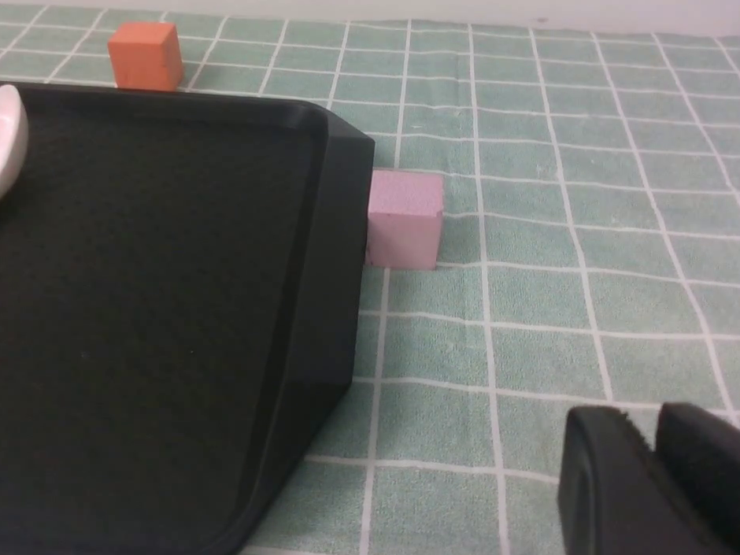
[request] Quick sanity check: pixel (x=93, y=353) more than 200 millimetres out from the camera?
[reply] yes
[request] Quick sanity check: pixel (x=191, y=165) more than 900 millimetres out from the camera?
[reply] no
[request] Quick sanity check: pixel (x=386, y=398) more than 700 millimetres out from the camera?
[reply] no
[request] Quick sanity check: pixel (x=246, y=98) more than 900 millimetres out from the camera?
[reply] no
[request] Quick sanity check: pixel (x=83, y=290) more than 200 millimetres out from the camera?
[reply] yes
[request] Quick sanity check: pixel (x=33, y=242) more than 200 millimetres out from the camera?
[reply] yes
